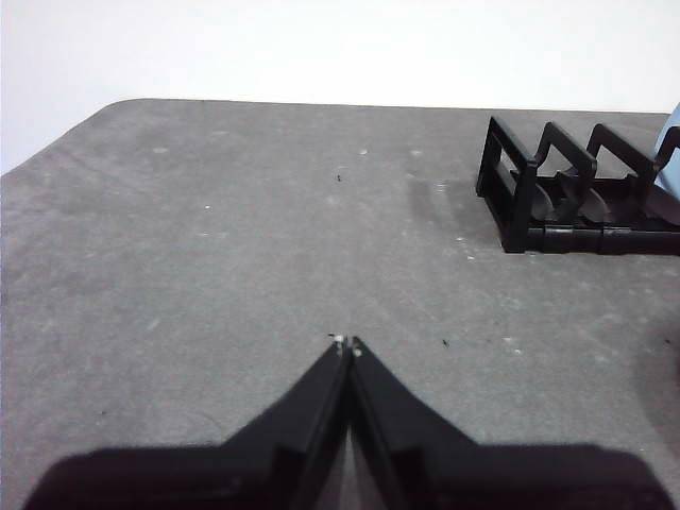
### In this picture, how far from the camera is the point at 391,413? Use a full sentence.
Looking through the camera, the point at 391,413 is about 0.089 m away.

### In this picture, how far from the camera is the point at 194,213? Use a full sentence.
Looking through the camera, the point at 194,213 is about 0.445 m away.

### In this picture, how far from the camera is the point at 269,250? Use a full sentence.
Looking through the camera, the point at 269,250 is about 0.395 m away.

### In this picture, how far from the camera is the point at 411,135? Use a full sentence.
Looking through the camera, the point at 411,135 is about 0.648 m away.

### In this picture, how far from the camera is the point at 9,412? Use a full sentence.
Looking through the camera, the point at 9,412 is about 0.253 m away.

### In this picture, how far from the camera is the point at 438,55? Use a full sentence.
Looking through the camera, the point at 438,55 is about 0.732 m away.

